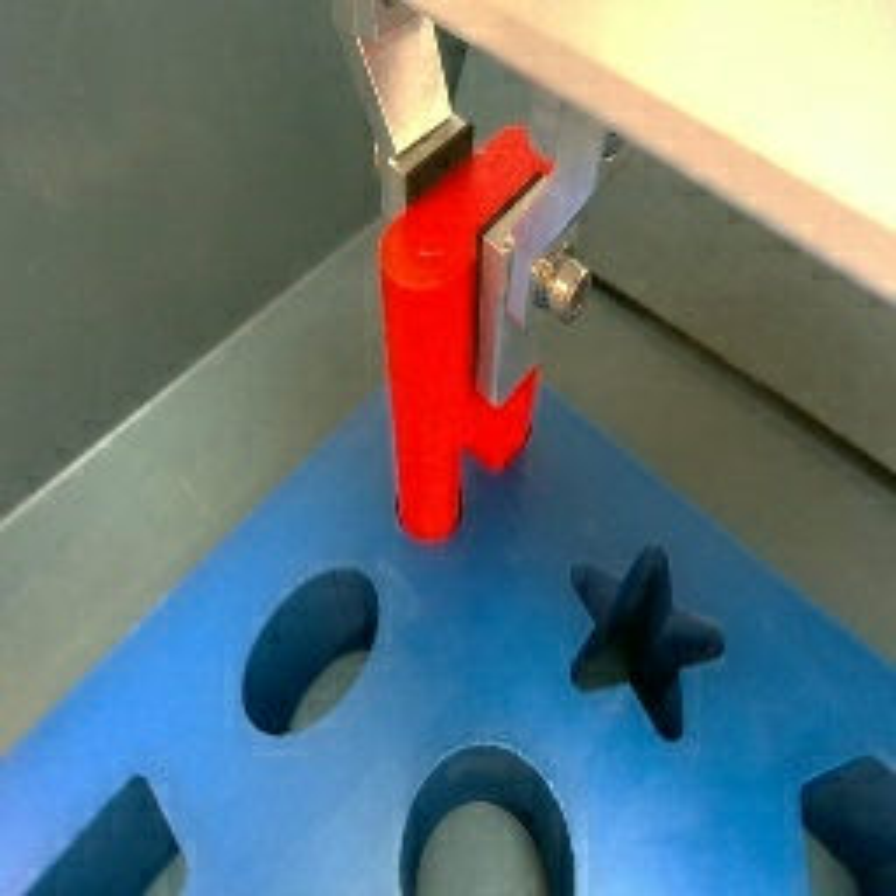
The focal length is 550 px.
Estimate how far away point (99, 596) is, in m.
0.23
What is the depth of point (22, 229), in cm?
22.8
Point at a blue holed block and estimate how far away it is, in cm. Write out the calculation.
Position in the image: (183, 743)
Opposite edges: (120, 644), (862, 644)
Size in the image = 862 - 120 = 742 px
Real size ~ 22.1 cm
Distance = focal length * real size / size in the image = 550 * 22.1 / 742 = 16.4 cm
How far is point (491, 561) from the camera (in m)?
0.17
